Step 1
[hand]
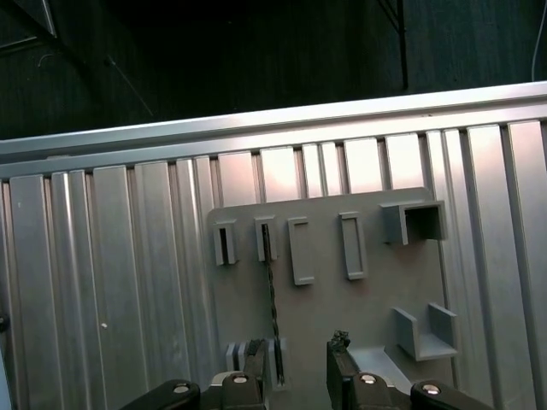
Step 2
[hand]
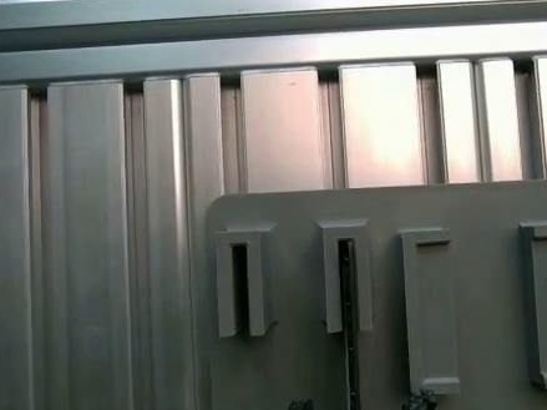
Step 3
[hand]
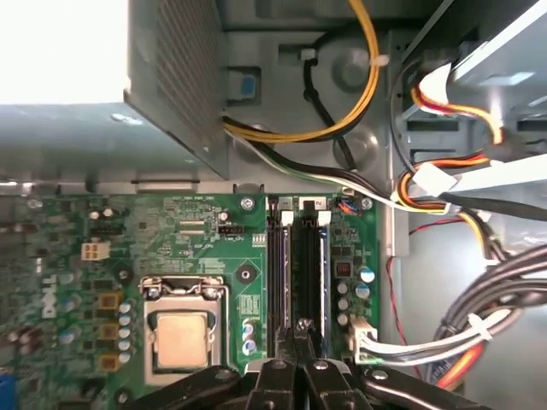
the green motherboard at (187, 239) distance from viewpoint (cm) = 20.7
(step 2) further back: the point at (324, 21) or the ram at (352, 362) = point at (324, 21)
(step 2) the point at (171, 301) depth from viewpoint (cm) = 19.7
